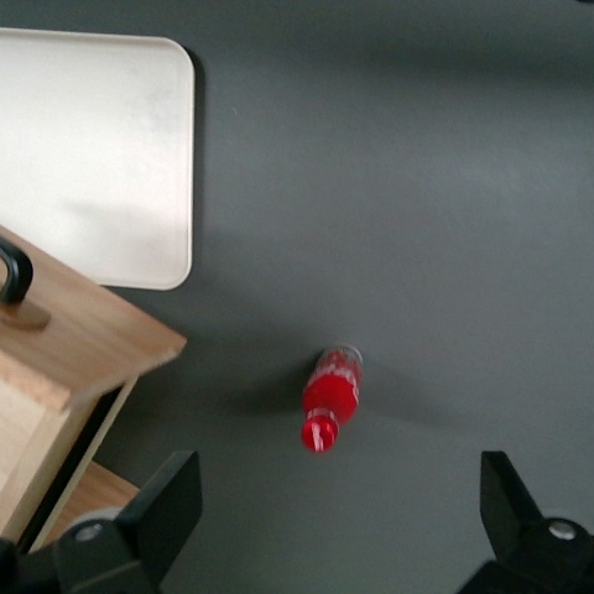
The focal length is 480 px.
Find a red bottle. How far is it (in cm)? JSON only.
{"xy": [329, 401], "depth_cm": 43.4}
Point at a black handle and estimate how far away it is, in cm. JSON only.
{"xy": [19, 265], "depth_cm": 27.3}
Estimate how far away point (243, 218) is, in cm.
54.0
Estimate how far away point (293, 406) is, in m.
0.575
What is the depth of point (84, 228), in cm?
54.8
